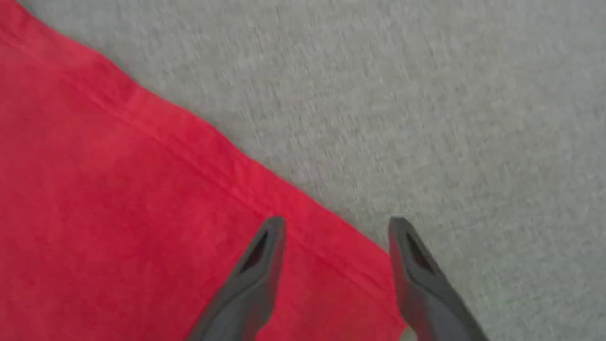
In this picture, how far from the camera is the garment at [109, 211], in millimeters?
131 millimeters

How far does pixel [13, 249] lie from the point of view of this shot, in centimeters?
12.6 centimeters

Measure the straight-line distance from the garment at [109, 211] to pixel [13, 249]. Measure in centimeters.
3.5 centimeters

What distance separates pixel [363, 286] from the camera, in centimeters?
12.4 centimeters

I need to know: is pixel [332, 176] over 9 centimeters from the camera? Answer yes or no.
Yes

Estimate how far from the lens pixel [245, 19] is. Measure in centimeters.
15.5 centimeters

